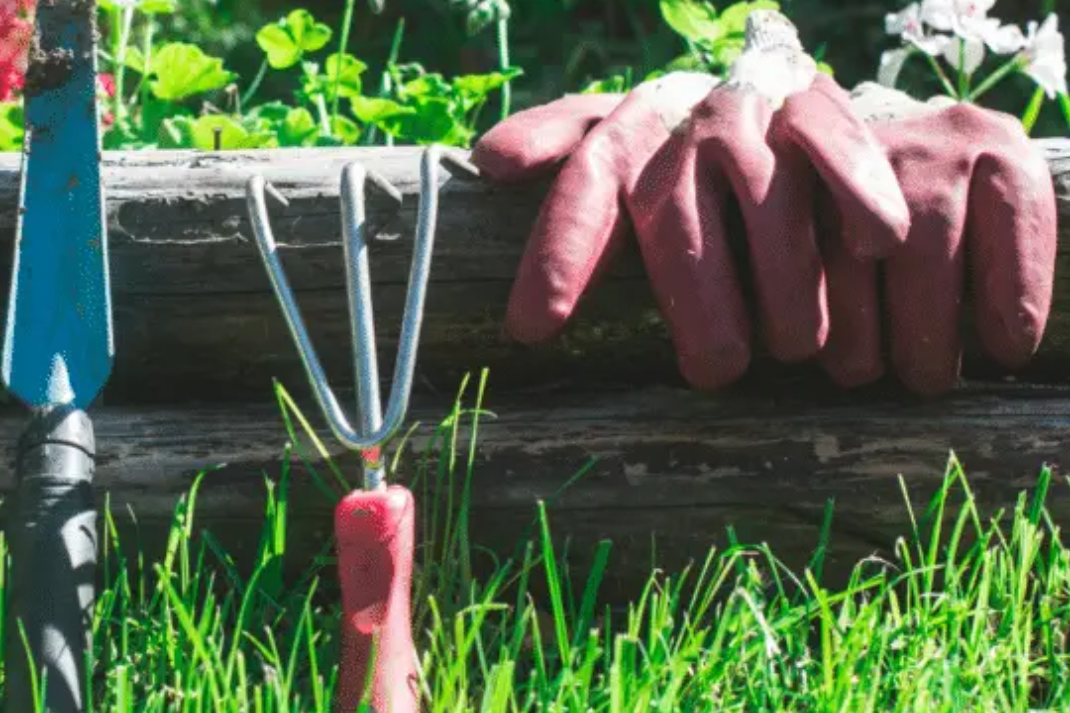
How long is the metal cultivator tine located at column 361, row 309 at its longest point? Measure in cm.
Roughly 10.8cm
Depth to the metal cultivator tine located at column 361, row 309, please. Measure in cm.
Roughly 90.3cm
